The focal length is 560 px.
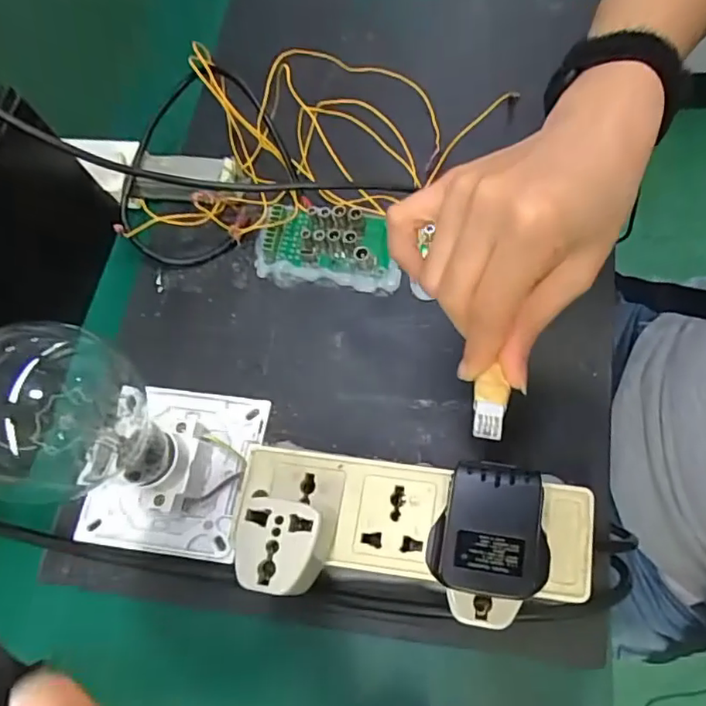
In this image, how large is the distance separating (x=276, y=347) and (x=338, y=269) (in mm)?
61

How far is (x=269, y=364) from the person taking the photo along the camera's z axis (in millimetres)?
341

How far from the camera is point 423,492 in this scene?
268 millimetres

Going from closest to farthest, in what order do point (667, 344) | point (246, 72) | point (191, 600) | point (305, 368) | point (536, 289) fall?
point (536, 289) → point (191, 600) → point (305, 368) → point (667, 344) → point (246, 72)

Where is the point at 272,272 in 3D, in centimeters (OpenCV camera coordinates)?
(-4.8, -4.9, 35.9)

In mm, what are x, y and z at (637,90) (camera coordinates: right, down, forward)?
(120, -111, 228)

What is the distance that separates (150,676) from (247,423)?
13.5 cm

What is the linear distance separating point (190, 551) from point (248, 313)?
13.9cm

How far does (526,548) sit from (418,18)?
1.299 feet

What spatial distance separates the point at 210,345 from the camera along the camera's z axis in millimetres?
352

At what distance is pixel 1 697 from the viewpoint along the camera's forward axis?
157 millimetres

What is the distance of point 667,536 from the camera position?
1.291ft

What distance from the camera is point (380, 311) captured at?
34.1 cm

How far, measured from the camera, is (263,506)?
251 mm

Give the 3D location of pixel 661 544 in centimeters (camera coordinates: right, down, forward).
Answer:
(23.4, 14.6, 39.7)

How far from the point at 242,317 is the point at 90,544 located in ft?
0.48

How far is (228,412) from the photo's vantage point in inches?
13.00

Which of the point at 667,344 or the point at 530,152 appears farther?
the point at 667,344

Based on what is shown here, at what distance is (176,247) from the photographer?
0.38 meters

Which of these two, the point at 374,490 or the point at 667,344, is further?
the point at 667,344

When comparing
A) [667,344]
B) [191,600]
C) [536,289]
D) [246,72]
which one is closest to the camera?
[536,289]

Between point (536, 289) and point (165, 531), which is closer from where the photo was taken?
point (536, 289)

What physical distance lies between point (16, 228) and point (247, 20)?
222mm
